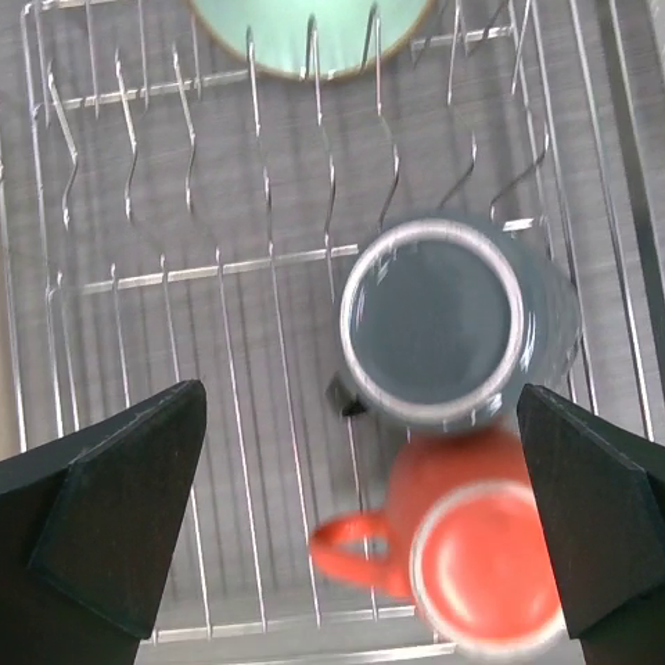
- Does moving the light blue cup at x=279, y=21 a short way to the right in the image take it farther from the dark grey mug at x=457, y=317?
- no
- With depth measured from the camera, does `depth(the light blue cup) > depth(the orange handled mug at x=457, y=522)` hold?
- yes
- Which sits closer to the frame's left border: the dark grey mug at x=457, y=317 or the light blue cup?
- the light blue cup
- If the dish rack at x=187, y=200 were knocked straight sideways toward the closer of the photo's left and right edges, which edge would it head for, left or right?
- left
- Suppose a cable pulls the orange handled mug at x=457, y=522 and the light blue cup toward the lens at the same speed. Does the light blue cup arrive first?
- no
